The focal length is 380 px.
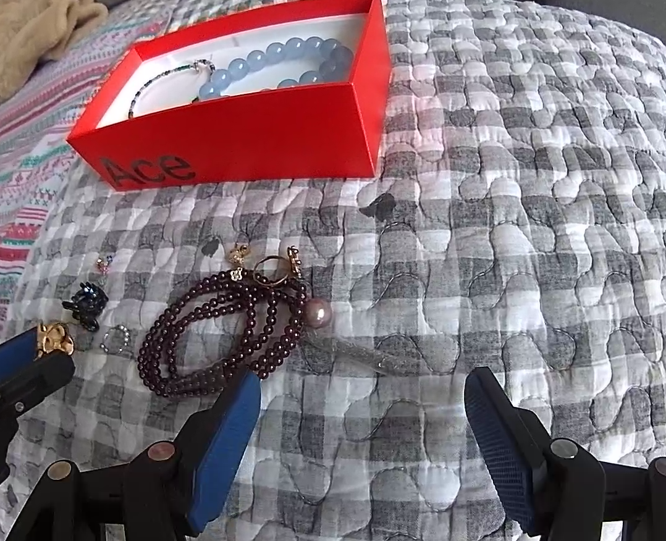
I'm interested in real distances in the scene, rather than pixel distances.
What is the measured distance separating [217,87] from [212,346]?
133 mm

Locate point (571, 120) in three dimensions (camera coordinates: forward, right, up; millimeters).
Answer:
(166, 129, 84)

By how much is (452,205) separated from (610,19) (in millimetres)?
315

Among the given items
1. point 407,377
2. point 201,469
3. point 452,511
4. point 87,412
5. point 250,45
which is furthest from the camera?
point 250,45

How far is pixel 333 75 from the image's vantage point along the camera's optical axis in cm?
15.6

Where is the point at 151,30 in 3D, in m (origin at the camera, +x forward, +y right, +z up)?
(0.403, -0.257, 0.328)

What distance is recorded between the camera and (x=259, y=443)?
5.30 inches

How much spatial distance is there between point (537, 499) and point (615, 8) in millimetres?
410

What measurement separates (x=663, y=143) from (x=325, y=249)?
0.662 feet

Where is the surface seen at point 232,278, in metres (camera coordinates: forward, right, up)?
(0.166, -0.045, -0.003)

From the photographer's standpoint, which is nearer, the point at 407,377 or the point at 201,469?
the point at 201,469

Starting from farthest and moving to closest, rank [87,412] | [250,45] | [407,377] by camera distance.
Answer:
1. [250,45]
2. [87,412]
3. [407,377]

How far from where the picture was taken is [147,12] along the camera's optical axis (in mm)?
538

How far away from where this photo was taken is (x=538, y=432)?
0.075 metres

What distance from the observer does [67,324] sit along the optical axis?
185 millimetres

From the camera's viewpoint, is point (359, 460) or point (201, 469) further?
point (359, 460)

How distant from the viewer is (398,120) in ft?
0.627

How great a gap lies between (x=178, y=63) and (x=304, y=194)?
0.143 meters

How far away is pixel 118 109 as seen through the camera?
206 mm

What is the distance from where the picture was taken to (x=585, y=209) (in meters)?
0.143

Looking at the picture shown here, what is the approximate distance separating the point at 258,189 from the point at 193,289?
61 millimetres

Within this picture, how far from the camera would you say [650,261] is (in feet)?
0.409

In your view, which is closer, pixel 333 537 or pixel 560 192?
pixel 333 537
